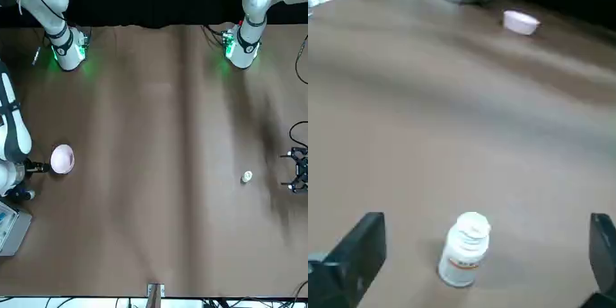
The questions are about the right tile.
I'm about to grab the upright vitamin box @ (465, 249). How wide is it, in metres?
0.033 m
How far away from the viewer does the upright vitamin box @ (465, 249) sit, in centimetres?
26.7 cm
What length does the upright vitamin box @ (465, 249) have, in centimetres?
6.2 cm
